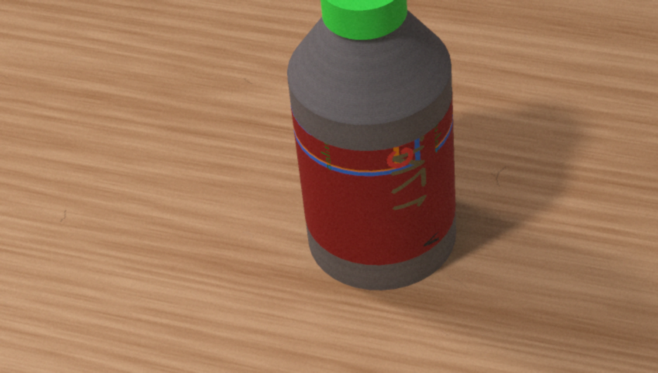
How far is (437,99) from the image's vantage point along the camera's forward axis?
559mm

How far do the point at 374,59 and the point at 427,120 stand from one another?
32 mm

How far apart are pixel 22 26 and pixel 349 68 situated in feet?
0.823

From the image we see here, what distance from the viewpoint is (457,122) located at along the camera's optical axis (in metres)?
0.677

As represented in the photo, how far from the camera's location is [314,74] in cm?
55.6

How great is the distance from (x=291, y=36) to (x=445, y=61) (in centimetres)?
17.1

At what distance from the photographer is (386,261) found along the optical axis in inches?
23.72

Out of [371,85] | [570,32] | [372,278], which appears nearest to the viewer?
[371,85]

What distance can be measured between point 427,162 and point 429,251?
0.048 metres

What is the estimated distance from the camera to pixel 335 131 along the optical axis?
557mm

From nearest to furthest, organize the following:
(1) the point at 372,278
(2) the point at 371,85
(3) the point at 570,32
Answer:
(2) the point at 371,85, (1) the point at 372,278, (3) the point at 570,32

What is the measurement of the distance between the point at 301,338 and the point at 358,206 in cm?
5.8

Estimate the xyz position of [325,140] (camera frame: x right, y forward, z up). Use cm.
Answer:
(-0.1, 56.3, 1.6)

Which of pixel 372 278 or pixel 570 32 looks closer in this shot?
pixel 372 278

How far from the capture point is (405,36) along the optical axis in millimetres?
550

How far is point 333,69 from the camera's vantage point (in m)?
0.550

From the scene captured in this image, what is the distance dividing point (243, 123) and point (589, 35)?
161mm

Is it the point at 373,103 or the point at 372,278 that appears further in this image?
the point at 372,278

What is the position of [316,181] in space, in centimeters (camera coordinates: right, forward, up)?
(-0.4, 58.5, 0.2)

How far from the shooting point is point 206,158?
0.673 metres

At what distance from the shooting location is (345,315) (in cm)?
60.7

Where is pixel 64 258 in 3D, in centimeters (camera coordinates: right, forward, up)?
(-10.7, 63.9, -2.9)
